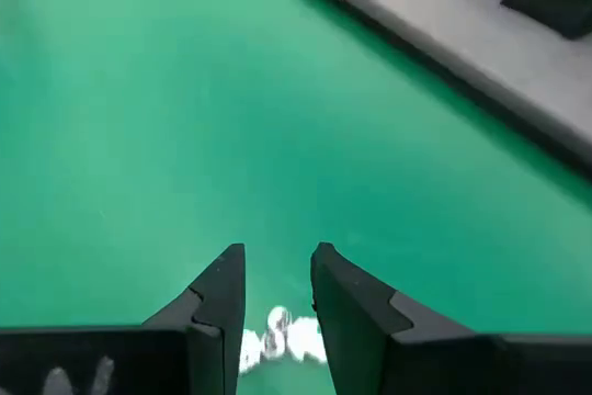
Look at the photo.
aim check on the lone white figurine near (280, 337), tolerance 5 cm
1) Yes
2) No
2
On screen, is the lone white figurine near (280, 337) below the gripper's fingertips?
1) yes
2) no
1
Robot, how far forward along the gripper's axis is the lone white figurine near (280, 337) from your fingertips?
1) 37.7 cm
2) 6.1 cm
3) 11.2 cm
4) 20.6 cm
2
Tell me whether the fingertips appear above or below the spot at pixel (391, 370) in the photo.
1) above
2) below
1
